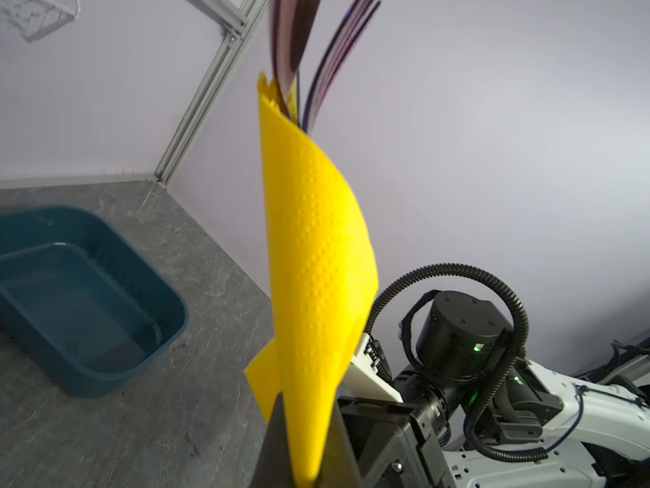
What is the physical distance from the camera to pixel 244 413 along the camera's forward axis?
444 millimetres

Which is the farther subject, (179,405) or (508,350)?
(179,405)

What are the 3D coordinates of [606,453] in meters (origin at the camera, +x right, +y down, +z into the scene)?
(0.347, 0.244, 0.396)

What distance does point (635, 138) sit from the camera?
1.850 feet

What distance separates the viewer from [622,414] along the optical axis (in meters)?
0.358

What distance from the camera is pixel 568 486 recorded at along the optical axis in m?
0.399

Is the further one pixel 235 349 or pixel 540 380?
pixel 235 349

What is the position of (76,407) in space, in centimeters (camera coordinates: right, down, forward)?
(-27.7, 17.0, 29.8)

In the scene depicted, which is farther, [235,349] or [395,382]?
[235,349]

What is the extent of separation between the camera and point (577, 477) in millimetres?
396

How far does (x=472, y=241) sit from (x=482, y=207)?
7.0 cm

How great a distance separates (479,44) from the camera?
574 millimetres

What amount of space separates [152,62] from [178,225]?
304mm

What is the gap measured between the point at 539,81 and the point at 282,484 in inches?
28.56

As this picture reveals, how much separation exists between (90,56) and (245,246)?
459mm

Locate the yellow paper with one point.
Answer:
(320, 256)

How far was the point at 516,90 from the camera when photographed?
1.903 ft

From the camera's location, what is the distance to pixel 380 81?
61.6 cm
